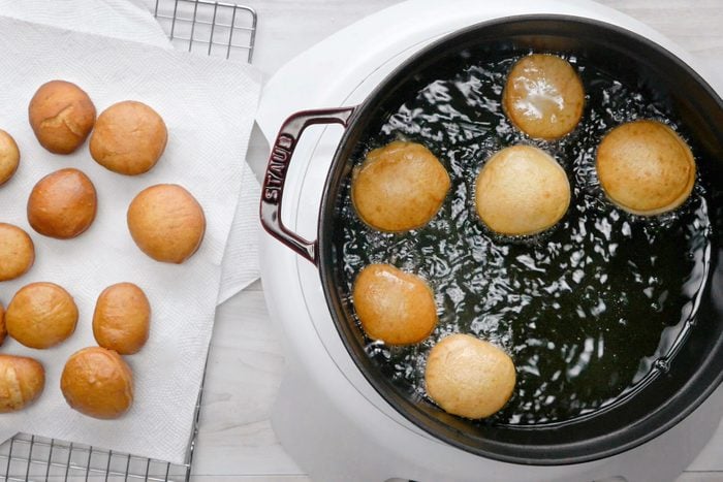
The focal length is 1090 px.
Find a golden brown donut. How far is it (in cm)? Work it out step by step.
Position in the image: (646, 167)
Edge pixels: (600, 142), (690, 192)
Span in pixels = sqrt((690 - 600)^2 + (192 - 142)^2) = 103 px
Physical span: about 6.4 cm
Distance from the camera = focal length * physical span / span in pixels = 1090 * 6.4 / 103 = 67.7 cm
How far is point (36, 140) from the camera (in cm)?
77.9
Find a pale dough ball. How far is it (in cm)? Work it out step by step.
Position in the image: (399, 187)
Edge pixels: (354, 206), (443, 166)
Span in pixels = sqrt((443 - 354)^2 + (206 - 166)^2) = 98 px
Physical span: about 6.1 cm
Distance from the camera = focal length * physical span / span in pixels = 1090 * 6.1 / 98 = 67.8 cm
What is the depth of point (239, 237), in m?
0.774
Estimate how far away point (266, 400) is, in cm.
78.4
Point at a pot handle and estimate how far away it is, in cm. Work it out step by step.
Position in the image: (281, 171)
Edge pixels: (277, 237), (308, 111)
Span in pixels = sqrt((308 - 277)^2 + (237 - 111)^2) = 130 px
Physical span: about 7.7 cm
Distance from the camera = focal length * physical span / span in pixels = 1090 * 7.7 / 130 = 64.6 cm
